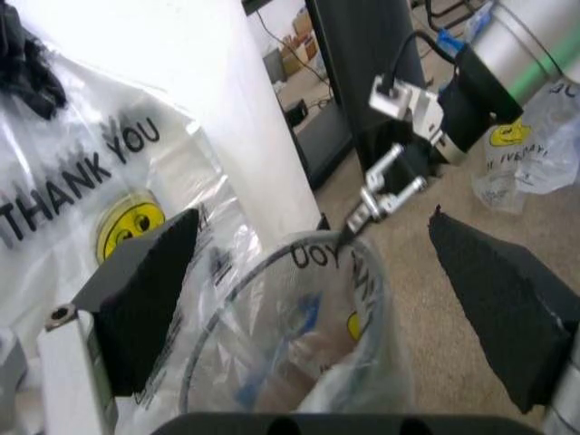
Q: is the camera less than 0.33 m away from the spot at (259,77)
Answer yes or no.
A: no
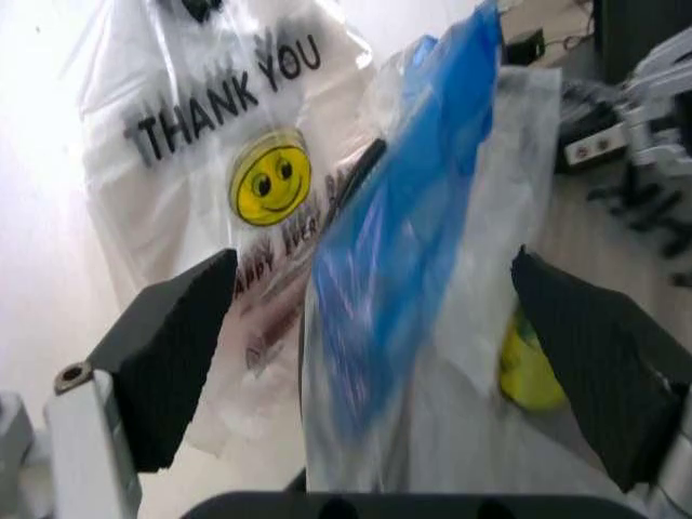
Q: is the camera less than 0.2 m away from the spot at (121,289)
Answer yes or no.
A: no
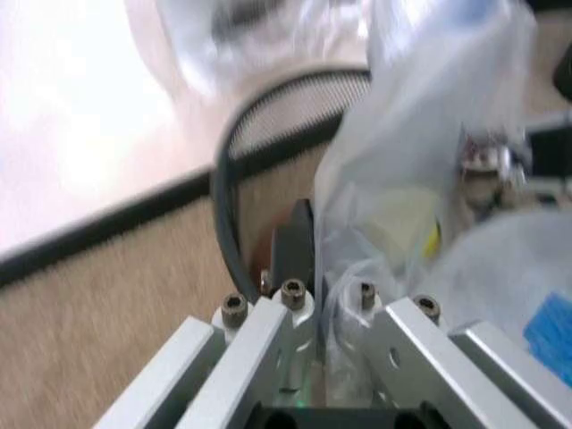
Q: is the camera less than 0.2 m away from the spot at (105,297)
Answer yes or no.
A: no
